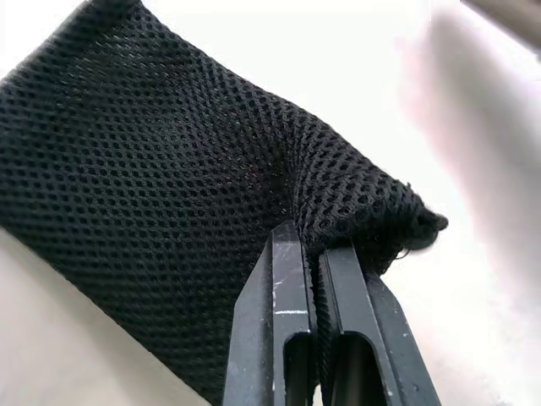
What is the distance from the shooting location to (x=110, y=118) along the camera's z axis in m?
0.11

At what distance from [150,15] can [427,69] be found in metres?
0.15

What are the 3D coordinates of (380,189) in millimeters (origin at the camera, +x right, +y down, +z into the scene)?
(24, -4, 73)

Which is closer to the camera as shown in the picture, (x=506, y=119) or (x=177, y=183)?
(x=177, y=183)

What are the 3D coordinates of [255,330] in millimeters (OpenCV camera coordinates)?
(-3, 21, 57)

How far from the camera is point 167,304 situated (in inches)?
3.69

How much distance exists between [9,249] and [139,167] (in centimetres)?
5.1

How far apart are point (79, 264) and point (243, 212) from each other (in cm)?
5.0

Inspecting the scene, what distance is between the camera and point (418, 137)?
0.18m

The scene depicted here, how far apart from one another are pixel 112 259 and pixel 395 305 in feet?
0.25

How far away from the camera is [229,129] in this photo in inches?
4.35

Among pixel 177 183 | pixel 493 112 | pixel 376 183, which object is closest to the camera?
pixel 376 183

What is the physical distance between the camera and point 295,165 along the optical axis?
0.310 ft

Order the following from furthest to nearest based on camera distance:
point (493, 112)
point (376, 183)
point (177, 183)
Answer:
1. point (493, 112)
2. point (177, 183)
3. point (376, 183)

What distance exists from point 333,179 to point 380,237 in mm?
17

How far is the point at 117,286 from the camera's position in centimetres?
9.4

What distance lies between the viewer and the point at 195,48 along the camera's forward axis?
0.12m

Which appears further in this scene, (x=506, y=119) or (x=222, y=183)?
(x=506, y=119)

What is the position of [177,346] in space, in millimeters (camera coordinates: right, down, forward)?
(-26, 39, 92)

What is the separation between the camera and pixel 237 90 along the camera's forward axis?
0.372 feet

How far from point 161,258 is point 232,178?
3.3 centimetres

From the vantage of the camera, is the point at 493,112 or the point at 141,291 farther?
the point at 493,112

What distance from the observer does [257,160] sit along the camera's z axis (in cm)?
10.7
